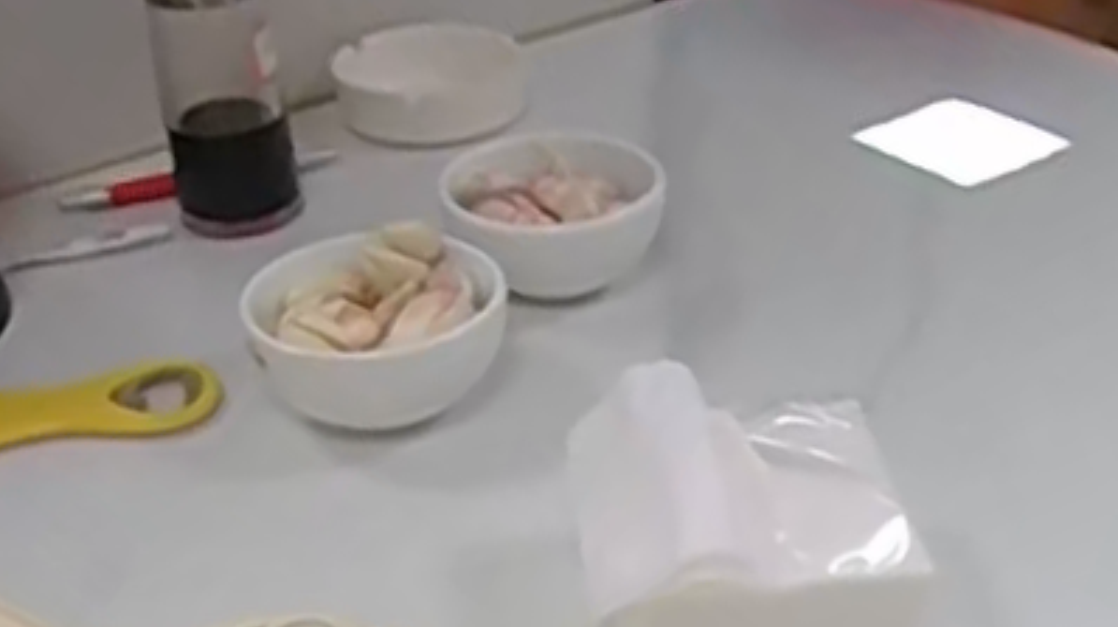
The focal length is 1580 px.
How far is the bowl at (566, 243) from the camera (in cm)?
70.4
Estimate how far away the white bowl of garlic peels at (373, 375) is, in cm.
60.8
